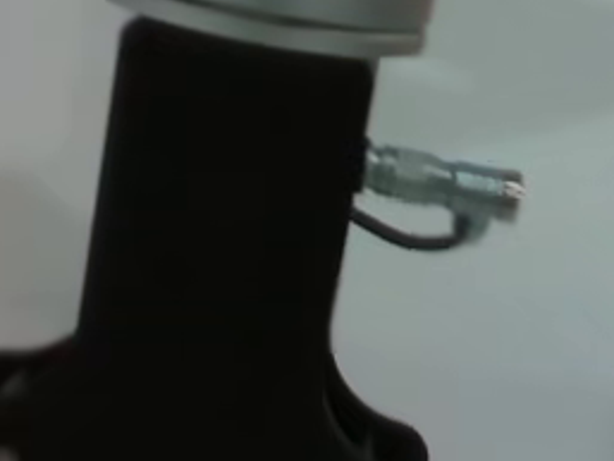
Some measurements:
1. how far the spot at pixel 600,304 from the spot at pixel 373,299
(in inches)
~2.8 in.
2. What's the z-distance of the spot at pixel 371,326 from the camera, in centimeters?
~42.4 cm.
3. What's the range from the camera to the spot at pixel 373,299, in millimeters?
~434 mm.
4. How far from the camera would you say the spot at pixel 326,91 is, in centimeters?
~24.8 cm.
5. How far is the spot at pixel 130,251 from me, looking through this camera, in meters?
~0.256 m.
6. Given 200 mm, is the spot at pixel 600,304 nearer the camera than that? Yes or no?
No.
